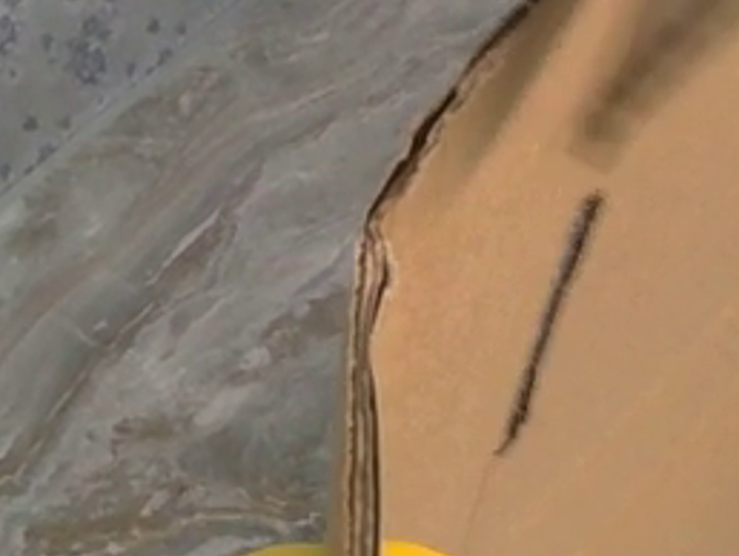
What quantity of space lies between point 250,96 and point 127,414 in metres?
0.25

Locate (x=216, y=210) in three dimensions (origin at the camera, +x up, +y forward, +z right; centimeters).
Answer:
(4.1, 66.5, -9.1)

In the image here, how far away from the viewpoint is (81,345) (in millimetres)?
604

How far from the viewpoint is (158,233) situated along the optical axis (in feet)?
2.15

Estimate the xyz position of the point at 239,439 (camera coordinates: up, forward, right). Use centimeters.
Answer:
(-8.0, 56.7, -6.5)

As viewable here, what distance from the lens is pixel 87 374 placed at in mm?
592

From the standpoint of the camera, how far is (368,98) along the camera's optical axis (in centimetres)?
72.5

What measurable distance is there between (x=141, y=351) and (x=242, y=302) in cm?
6.1

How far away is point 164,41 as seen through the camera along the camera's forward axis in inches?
30.16

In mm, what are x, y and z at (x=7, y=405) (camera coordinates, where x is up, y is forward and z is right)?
(-65, 581, -188)

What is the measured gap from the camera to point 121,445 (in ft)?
1.85

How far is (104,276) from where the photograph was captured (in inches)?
24.94

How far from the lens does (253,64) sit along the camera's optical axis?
74.8cm

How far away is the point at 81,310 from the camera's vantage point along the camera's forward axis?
0.62 meters

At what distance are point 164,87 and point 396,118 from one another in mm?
156
